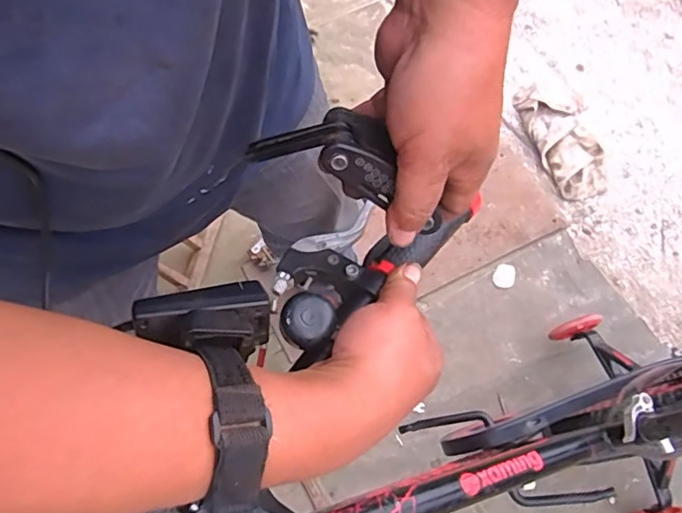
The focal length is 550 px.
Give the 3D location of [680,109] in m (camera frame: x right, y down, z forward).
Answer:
(0.926, -0.395, 1.546)

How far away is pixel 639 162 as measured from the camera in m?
1.467

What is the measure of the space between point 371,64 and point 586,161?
0.635m

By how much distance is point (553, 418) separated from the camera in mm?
806

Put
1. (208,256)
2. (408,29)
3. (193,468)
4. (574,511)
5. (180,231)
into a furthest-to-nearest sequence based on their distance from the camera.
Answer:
(208,256), (574,511), (180,231), (408,29), (193,468)

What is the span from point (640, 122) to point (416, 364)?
1.492m

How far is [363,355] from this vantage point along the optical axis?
0.937 ft

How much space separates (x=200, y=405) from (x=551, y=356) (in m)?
1.099

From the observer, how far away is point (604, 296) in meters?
1.264

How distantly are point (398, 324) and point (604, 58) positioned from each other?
1640mm

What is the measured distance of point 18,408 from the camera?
17.4cm

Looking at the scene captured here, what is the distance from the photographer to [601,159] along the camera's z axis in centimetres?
142.6

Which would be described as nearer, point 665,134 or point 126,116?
point 126,116

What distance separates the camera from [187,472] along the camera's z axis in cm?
21.0

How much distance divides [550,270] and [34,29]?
1.263 metres

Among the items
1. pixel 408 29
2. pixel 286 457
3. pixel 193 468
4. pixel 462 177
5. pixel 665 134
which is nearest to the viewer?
pixel 193 468

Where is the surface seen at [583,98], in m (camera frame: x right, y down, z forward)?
(0.669, -0.433, 1.561)

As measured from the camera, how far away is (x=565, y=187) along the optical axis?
139.8 cm

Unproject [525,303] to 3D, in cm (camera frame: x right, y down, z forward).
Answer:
(41.8, 11.0, 124.7)

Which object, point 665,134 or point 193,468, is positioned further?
point 665,134

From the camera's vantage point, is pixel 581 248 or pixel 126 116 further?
pixel 581 248

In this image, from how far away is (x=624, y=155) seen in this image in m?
1.478

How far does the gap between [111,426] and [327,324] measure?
0.481 ft
